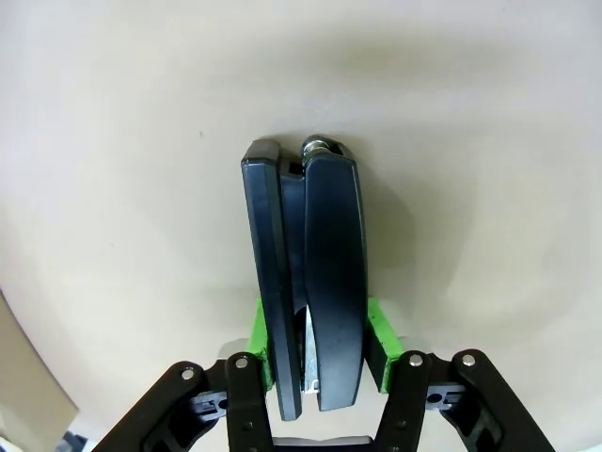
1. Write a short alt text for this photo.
A gripper with green finger pads holding a dark stapler over a pale surface.
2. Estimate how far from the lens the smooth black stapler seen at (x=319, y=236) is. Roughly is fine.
10 cm.
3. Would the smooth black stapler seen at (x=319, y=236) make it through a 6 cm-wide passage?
Yes.
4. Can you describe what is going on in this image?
A dark stapler is held between the two green-padded fingers of a black gripper. Behind it is a plain, pale surface with soft shadows. A beige shape is partly visible in the lower left corner.
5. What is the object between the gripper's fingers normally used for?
It is normally used for fastening sheets of paper together with staples.
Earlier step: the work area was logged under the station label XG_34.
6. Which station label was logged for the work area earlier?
The work area was logged under the station label XG_34.
